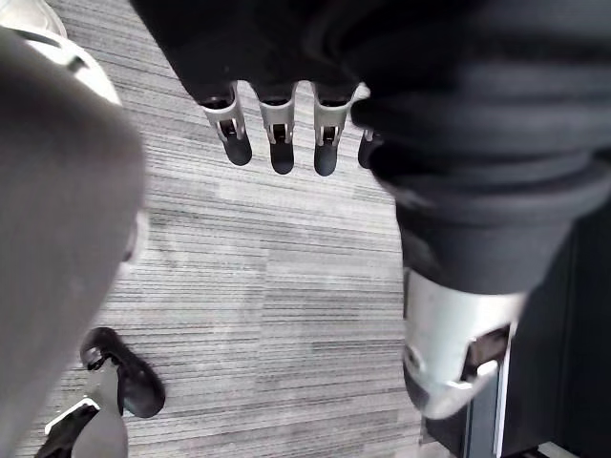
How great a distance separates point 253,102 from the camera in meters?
0.584

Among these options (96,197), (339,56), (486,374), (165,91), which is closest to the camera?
(339,56)

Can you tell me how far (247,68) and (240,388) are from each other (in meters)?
0.630

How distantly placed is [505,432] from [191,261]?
2.655ft

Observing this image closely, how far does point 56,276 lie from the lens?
0.119 m

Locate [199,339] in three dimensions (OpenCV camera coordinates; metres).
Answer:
(-0.225, 0.195, 0.559)

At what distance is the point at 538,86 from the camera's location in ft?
0.152

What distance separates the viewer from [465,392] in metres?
0.096

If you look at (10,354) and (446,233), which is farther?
(10,354)

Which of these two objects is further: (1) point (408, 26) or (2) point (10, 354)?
(2) point (10, 354)

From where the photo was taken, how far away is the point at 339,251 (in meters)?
0.657

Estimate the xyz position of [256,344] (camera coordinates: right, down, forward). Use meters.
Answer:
(-0.122, 0.220, 0.596)

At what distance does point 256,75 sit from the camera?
86 mm

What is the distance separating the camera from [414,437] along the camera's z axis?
2.376 ft

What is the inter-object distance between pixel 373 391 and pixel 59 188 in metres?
0.730

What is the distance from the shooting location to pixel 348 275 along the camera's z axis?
2.187ft

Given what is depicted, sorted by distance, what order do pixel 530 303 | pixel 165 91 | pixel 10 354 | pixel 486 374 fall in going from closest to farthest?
1. pixel 486 374
2. pixel 10 354
3. pixel 165 91
4. pixel 530 303

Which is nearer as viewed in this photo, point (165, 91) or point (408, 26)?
point (408, 26)

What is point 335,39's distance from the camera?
6.1 centimetres

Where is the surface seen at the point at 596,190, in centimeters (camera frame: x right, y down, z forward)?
(5.5, -0.9, 5.6)

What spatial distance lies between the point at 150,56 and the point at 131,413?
25.31 inches

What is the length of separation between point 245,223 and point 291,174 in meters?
0.143

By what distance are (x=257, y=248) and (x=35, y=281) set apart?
48.3 cm
